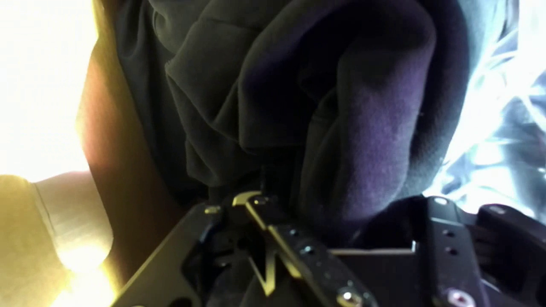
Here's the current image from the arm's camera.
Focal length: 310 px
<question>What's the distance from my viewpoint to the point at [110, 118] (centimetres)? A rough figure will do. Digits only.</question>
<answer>25</answer>
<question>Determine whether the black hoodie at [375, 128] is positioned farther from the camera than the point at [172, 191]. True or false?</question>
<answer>False</answer>
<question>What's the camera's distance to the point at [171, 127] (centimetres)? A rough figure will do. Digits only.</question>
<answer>30</answer>
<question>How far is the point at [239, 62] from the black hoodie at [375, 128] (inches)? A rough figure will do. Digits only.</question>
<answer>4</answer>
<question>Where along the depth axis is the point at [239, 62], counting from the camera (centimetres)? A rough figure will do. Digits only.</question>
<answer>18</answer>
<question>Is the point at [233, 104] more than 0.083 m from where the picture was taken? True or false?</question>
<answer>True</answer>
